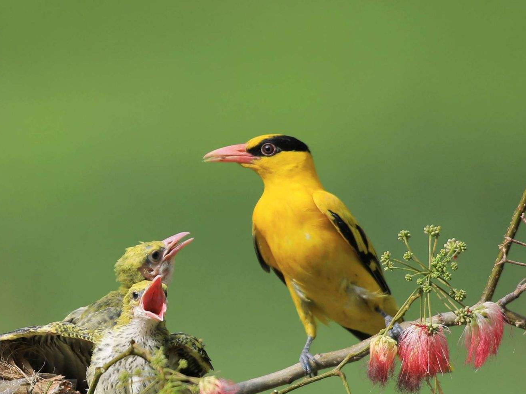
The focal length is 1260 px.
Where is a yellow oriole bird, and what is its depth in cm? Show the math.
Position in the image: (311, 242)
Edge pixels: (253, 139), (366, 336)
Size in the image = √((366 − 253)² + (336 − 139)²) = 227 px
Actual size ≈ 14.7 cm
Depth = focal length × actual size ÷ size in the image = 1260 × 14.7 ÷ 227 = 81.6 cm
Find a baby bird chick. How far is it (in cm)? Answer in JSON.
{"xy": [121, 338], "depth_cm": 73.6}
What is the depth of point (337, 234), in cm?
80.3
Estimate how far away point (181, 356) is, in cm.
77.6
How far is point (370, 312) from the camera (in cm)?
82.0
